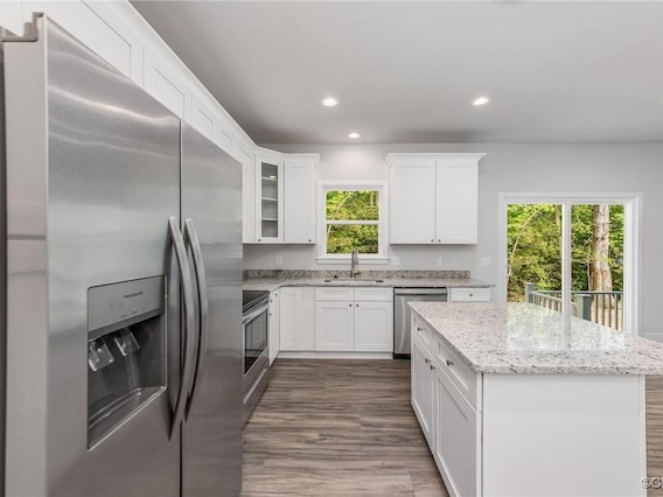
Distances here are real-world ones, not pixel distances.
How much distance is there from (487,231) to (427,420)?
3165mm

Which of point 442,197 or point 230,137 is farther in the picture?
point 442,197

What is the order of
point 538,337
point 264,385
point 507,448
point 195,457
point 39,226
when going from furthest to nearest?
point 264,385
point 538,337
point 507,448
point 195,457
point 39,226

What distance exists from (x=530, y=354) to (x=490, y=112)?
9.70 feet

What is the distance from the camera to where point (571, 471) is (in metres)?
1.33

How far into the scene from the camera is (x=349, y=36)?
7.50ft

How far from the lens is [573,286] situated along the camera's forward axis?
15.5 feet

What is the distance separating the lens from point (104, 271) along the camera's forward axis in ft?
2.36

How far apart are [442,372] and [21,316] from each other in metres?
1.68

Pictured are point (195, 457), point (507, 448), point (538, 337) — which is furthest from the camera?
point (538, 337)

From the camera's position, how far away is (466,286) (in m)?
3.94

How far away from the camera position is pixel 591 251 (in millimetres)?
4748

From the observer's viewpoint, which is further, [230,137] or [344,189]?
[344,189]

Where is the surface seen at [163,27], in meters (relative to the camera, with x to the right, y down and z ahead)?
(-1.04, -1.37, 2.22)

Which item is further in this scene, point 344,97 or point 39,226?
point 344,97

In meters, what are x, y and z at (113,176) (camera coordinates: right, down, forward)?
(-0.45, -0.15, 0.74)

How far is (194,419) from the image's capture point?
112 cm

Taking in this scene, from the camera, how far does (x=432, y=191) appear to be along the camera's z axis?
4261mm

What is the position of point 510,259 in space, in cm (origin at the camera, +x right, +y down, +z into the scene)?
(242, 15, 472)

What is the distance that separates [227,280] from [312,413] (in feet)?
5.68

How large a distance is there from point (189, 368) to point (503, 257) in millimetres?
4556

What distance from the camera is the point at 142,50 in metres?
1.80

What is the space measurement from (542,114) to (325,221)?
2.72 meters
